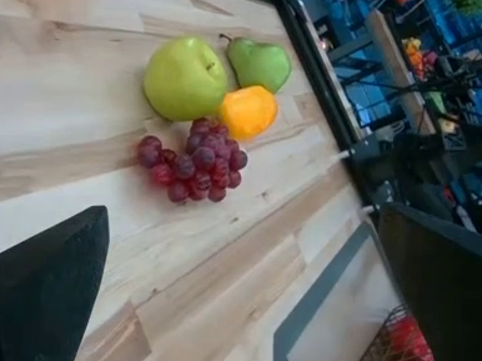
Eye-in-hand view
### How much is the width of the green apple seen at (x=185, y=84)?
7.6 centimeters

### From where this photo was taken, how far away is the green apple seen at (x=185, y=84)?
35.6 centimeters

